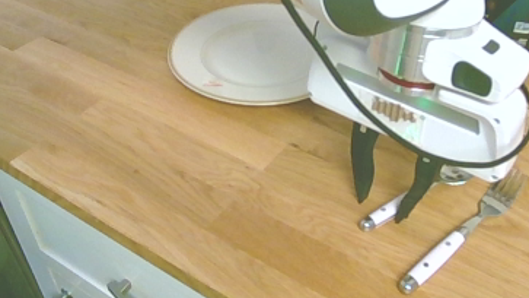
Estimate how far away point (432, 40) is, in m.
0.427
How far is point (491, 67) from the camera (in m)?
0.421
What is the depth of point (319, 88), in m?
0.545
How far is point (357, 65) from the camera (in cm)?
50.6
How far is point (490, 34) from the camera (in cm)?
45.4
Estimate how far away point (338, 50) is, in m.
0.512
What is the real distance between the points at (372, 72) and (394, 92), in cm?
2.6
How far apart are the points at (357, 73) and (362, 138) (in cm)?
6.8
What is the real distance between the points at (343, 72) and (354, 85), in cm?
1.7
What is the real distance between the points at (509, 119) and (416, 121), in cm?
8.2
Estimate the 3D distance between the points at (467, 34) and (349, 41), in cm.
10.9
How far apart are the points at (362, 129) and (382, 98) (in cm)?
4.9
